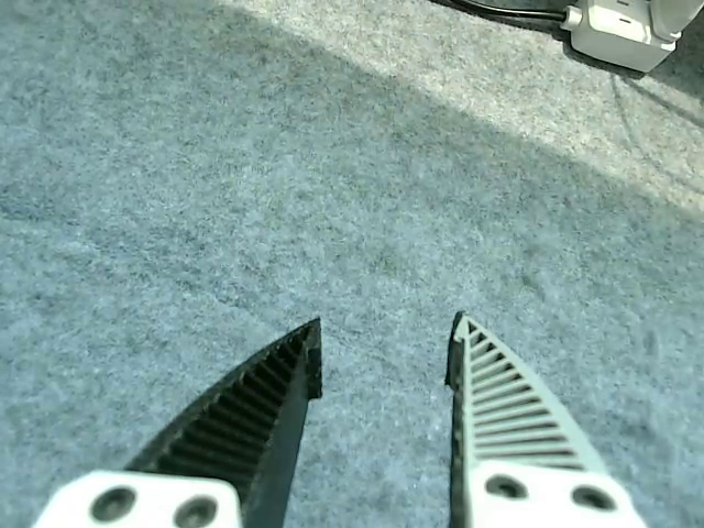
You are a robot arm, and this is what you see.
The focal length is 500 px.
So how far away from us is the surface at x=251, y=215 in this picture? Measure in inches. Looking through the camera, the surface at x=251, y=215 is about 7.5in away.
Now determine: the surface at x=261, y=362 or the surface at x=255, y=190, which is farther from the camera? Seen from the camera, of the surface at x=261, y=362 and the surface at x=255, y=190 the further one is the surface at x=255, y=190.
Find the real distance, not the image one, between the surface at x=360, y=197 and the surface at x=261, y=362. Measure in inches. The surface at x=261, y=362 lies at a distance from the surface at x=360, y=197 of about 4.1in.
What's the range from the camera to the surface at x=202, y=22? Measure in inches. The surface at x=202, y=22 has a depth from the camera of 8.6in.
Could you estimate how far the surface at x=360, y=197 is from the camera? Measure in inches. The depth of the surface at x=360, y=197 is 8.0in.
